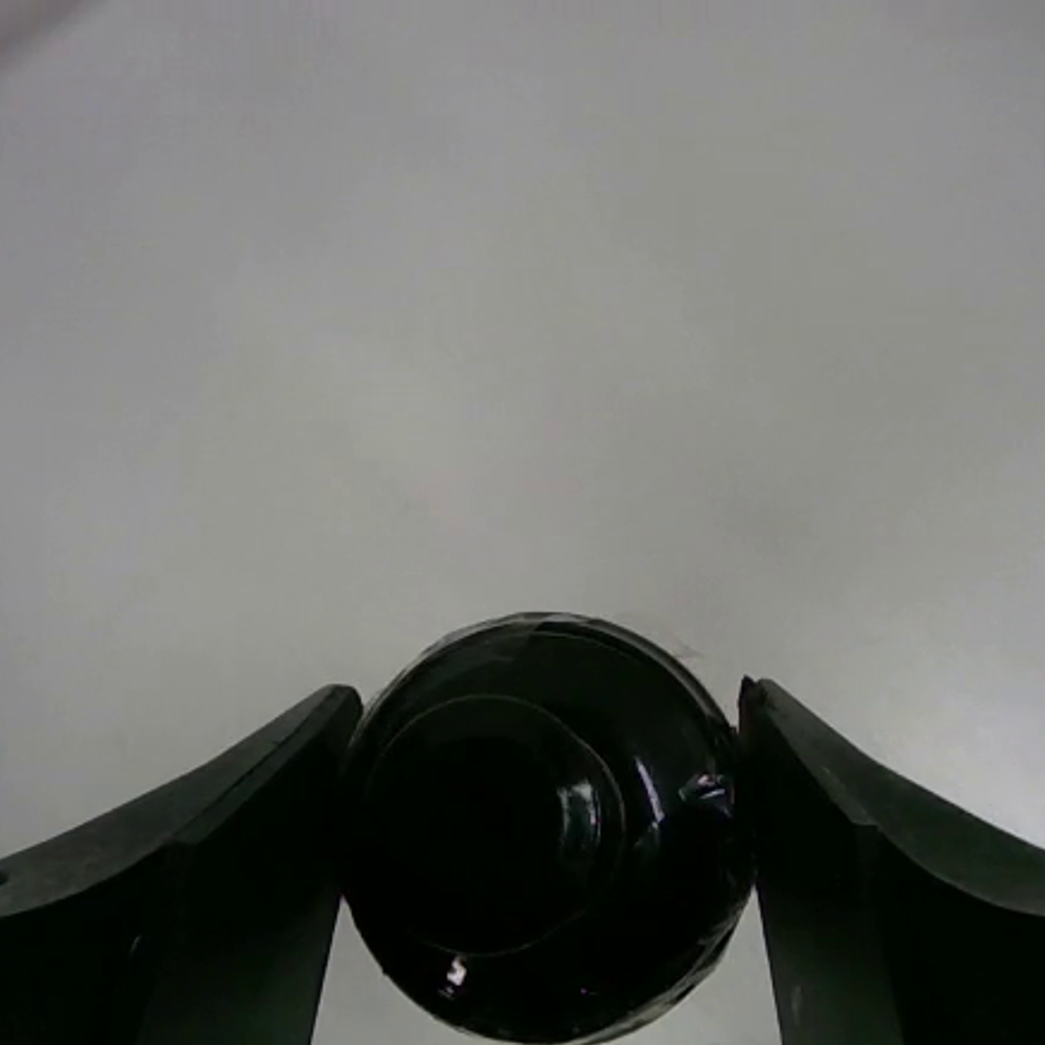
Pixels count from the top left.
**how wide the small black-capped jar is? No need to be exact. Don't use digits.**
five centimetres

**Depth reading at the small black-capped jar? No need to be exact. Don't use digits.**
eleven centimetres

